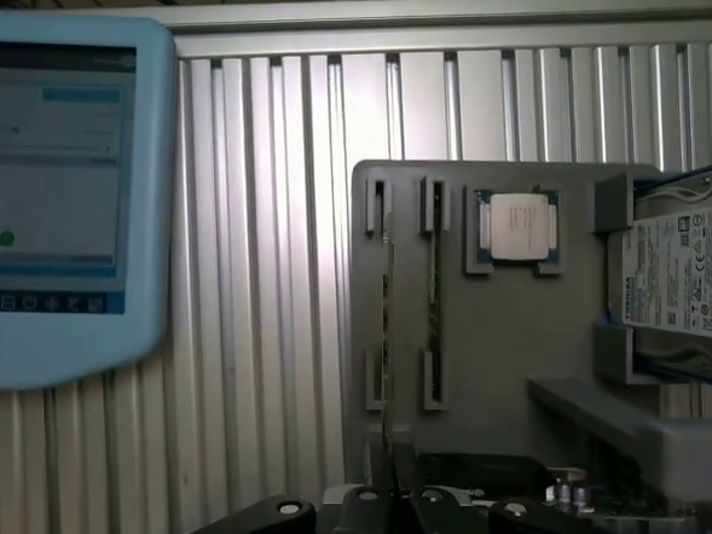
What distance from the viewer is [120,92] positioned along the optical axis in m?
0.289

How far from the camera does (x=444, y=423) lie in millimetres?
309

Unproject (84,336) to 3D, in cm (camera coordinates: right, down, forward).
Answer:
(-16.0, 4.1, 27.6)

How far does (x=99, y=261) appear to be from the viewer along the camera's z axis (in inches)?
11.10

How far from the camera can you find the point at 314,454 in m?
0.316

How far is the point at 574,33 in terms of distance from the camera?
332 mm

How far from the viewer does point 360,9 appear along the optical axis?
1.074 feet

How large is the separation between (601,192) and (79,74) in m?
0.337

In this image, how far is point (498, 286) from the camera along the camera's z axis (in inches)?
12.36

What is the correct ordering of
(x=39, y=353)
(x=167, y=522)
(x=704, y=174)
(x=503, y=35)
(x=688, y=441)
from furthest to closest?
(x=503, y=35), (x=167, y=522), (x=39, y=353), (x=704, y=174), (x=688, y=441)

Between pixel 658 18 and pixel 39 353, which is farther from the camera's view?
pixel 658 18

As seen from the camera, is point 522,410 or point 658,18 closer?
point 522,410

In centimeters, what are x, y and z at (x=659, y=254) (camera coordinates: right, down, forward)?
(16.6, -0.7, 25.9)

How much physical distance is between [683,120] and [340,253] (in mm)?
256

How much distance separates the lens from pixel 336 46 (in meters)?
0.327

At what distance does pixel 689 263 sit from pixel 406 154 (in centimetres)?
17.6

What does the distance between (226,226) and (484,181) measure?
0.574 feet

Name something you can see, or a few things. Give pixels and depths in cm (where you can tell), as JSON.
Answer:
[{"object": "processor chip", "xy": [515, 226], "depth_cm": 30.3}, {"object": "holder", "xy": [497, 334], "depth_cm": 31.3}, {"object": "hard drive", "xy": [681, 286], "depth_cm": 24.1}, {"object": "ram", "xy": [387, 321]}, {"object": "blue-framed tablet", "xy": [50, 201], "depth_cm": 28.6}]
